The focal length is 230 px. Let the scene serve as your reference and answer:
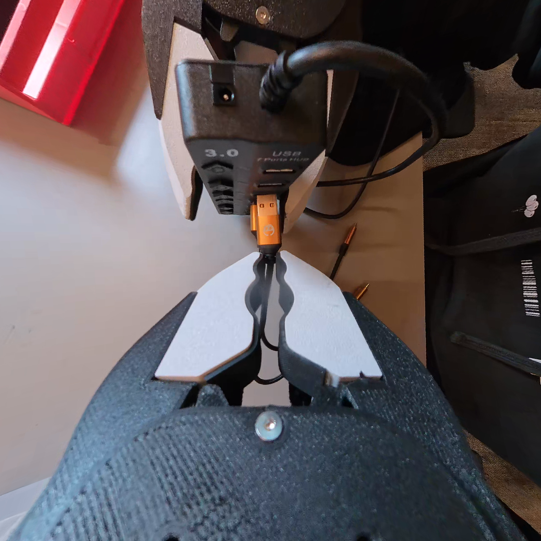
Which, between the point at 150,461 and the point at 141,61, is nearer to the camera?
the point at 150,461

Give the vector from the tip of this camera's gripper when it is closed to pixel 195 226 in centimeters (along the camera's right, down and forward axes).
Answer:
(-8.1, -3.9, 10.3)

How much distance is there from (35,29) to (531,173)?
1.634 feet

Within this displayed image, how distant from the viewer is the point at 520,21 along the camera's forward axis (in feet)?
0.671

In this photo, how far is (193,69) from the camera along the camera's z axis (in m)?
0.062

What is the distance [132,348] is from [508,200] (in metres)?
0.309

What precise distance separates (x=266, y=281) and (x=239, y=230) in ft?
0.387

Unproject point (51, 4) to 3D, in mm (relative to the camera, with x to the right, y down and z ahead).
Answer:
(-228, -276, 235)

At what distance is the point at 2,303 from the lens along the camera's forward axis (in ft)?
0.770

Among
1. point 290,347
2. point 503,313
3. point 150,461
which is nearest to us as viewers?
point 150,461

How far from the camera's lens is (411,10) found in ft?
0.697

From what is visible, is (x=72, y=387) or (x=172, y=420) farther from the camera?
(x=72, y=387)

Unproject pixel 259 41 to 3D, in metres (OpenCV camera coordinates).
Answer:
(-0.006, -0.116, 0.116)

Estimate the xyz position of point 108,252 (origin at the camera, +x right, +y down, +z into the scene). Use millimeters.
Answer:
(-172, -19, 242)

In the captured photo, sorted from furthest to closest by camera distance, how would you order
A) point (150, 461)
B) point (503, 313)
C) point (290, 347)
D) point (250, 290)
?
point (503, 313)
point (250, 290)
point (290, 347)
point (150, 461)

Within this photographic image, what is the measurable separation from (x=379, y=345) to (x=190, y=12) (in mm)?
159

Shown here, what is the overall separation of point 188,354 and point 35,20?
1.287ft

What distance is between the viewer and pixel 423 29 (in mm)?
224

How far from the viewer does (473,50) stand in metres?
0.234

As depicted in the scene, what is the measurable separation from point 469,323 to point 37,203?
1.495ft

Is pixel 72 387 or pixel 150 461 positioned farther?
pixel 72 387

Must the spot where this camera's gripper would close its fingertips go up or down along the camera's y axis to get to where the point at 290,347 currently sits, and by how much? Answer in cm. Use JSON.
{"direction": "down", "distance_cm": 3.3}

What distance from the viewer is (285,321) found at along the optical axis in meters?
0.081

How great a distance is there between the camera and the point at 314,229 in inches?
10.04

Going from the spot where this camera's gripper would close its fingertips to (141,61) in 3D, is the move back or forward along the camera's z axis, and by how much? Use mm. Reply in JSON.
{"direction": "forward", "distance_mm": 98}

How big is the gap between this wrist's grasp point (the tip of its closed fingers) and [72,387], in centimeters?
26.5

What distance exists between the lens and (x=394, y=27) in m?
0.228
